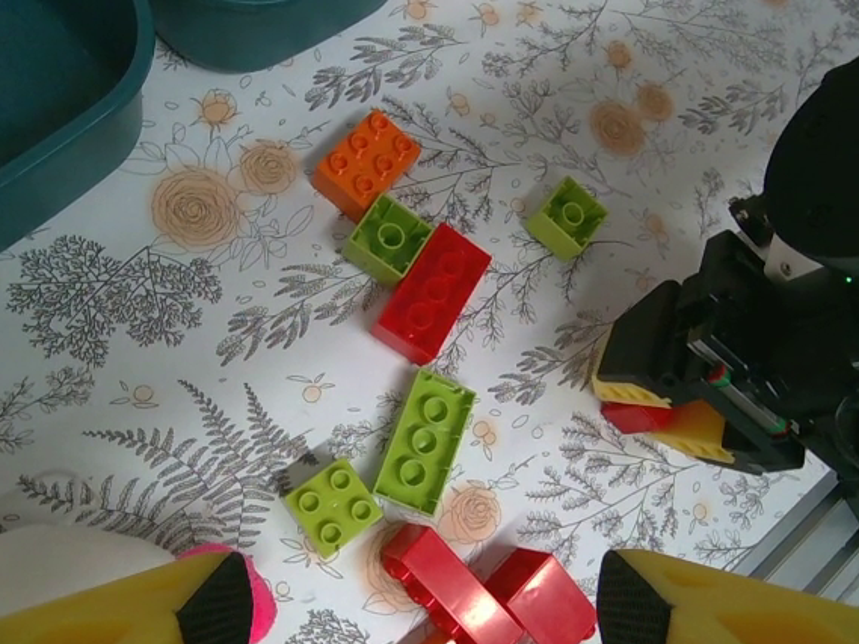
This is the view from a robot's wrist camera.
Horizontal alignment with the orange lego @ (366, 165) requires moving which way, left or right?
Left.

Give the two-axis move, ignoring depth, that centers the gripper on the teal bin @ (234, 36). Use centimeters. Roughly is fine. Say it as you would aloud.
Left eight centimetres; up nine centimetres.

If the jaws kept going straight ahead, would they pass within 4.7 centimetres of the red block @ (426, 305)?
Yes.

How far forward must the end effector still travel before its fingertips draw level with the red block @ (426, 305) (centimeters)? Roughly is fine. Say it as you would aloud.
Twenty centimetres.

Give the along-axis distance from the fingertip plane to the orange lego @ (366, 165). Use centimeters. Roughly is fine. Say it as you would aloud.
Twenty-three centimetres.

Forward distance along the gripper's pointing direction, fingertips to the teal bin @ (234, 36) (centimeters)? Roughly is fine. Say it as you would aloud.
Twenty-three centimetres.

